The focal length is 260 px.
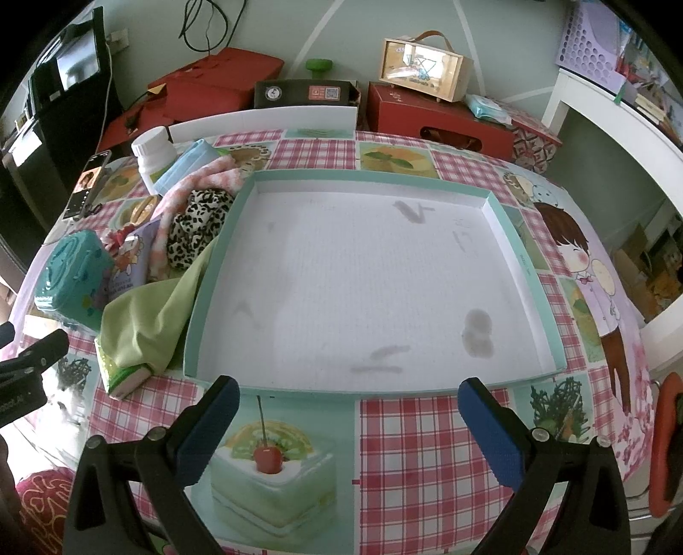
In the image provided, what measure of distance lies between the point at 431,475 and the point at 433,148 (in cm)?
44.6

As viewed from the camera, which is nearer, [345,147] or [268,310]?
[268,310]

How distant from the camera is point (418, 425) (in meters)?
0.163

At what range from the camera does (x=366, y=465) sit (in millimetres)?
147

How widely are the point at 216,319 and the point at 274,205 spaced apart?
0.142 metres

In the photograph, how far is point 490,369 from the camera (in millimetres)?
184

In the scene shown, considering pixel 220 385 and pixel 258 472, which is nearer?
pixel 220 385

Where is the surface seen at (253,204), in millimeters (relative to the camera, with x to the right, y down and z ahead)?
(-101, -106, 261)

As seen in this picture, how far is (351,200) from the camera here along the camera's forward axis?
275mm

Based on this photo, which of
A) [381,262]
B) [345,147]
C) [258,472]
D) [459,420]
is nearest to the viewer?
[258,472]

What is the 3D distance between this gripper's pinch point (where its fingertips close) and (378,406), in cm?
5.8

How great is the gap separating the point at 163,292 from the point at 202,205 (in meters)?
0.090

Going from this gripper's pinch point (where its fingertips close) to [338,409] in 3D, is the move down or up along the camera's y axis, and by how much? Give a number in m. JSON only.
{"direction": "down", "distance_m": 0.036}

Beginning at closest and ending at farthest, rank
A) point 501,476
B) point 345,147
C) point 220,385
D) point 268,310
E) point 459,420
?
point 501,476 → point 220,385 → point 459,420 → point 268,310 → point 345,147

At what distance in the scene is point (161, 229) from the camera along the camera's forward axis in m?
0.188

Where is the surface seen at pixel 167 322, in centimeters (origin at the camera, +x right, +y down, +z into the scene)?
(-12.6, 1.5, 15.5)

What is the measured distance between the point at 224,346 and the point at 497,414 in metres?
0.181

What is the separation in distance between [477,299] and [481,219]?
12.5cm

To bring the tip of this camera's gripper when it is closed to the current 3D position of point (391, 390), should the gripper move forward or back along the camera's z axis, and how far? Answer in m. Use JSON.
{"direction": "forward", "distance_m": 0.046}

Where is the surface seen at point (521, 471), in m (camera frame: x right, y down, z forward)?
(0.051, 0.049, 0.051)

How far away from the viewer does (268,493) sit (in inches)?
5.19

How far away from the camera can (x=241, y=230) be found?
241 mm

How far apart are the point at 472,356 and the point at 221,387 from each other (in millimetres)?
180

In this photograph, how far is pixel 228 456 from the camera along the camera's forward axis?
143 mm

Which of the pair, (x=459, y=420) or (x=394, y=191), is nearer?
(x=459, y=420)

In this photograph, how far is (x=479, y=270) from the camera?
23.6cm

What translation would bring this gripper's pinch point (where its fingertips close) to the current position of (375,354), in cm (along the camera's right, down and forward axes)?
(2.0, 0.2, 5.9)
